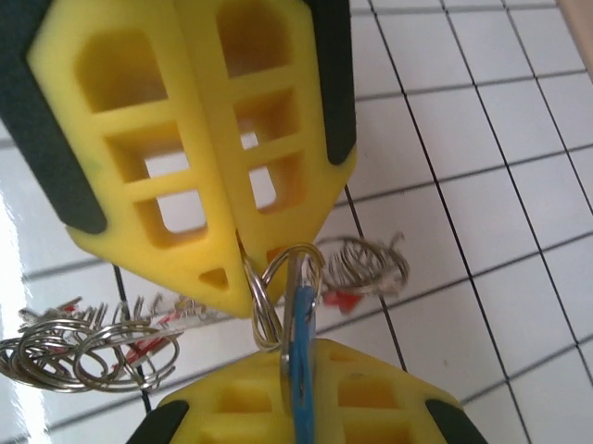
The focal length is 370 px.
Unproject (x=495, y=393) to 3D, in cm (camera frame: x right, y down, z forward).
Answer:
(18.3, 15.4, 33.2)

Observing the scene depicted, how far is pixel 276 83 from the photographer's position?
0.189ft

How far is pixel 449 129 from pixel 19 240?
0.40 meters

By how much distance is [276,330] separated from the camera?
0.241 ft

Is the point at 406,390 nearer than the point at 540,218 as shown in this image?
Yes

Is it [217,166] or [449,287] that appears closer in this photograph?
[217,166]

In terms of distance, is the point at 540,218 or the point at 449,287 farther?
the point at 540,218

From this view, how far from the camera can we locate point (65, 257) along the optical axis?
0.846 ft

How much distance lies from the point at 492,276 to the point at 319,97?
0.36 m

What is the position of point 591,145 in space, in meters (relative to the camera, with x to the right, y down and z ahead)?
(0.366, -0.100, 0.449)

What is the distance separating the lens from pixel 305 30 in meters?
0.06

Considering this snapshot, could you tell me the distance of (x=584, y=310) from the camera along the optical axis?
386 mm

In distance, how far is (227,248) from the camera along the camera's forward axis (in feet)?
0.22

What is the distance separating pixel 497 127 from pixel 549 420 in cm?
30.4

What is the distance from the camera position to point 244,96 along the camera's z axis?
57 millimetres

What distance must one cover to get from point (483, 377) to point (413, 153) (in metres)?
0.22

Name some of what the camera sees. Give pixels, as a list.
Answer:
- blue key (301, 370)

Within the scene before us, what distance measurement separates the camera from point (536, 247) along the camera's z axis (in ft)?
1.27
